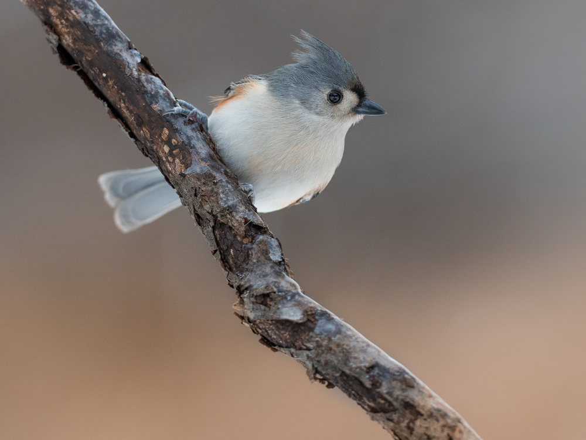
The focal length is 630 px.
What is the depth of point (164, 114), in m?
0.216
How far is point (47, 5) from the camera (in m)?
0.214
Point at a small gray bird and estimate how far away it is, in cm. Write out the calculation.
Position in the image: (264, 136)
Opposite edges: (114, 213), (360, 84)
Size in the image = sqrt((360 - 114)**2 + (213 - 84)**2) = 278 px
True size ~ 11.0 cm
Distance = focal length * true size / size in the image = 630 * 11.0 / 278 = 24.9 cm
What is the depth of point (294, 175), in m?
0.243
